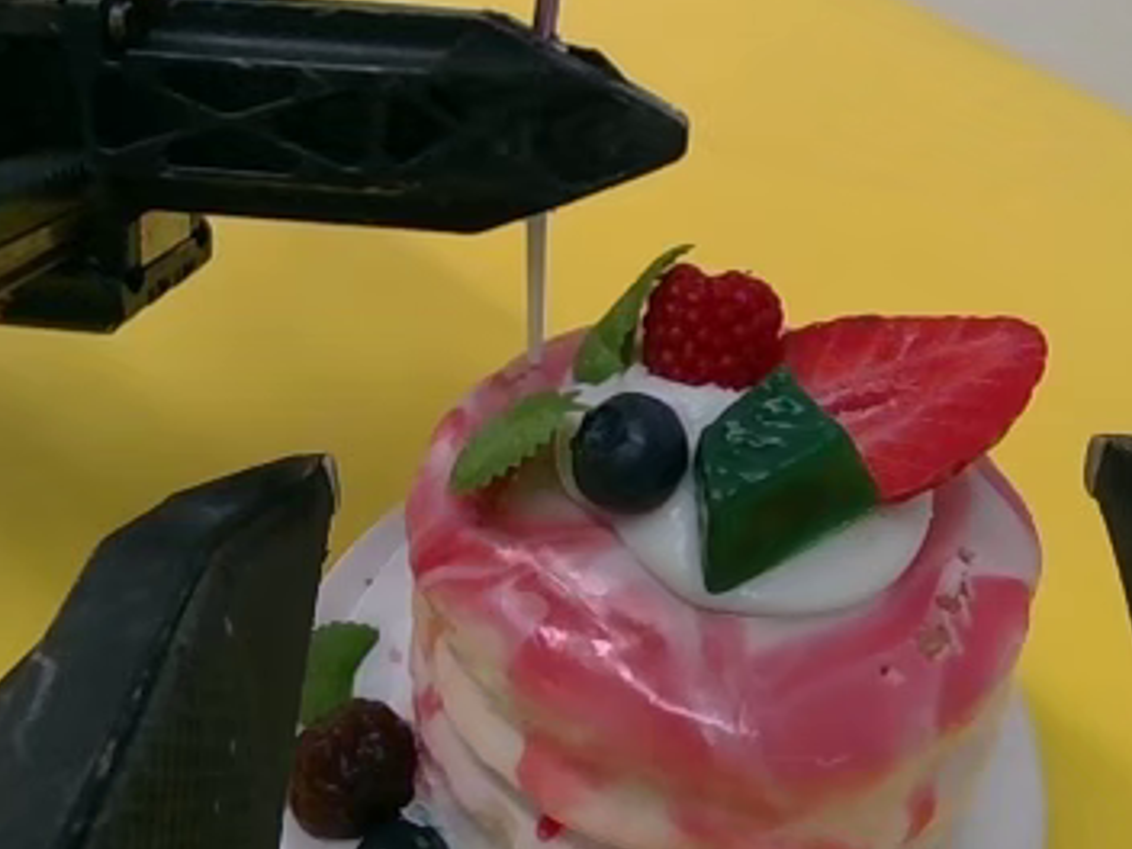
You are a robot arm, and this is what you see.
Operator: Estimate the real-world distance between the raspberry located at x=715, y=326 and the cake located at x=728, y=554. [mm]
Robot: Estimated: 31 millimetres.
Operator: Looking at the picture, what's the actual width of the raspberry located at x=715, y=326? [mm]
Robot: 18 millimetres or so.
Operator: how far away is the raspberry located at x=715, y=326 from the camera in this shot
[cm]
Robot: 16.0 centimetres.
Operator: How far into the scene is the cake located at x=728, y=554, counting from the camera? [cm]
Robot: I'd estimate 14.4 centimetres.
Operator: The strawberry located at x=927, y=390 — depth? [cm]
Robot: Around 15.5 centimetres.
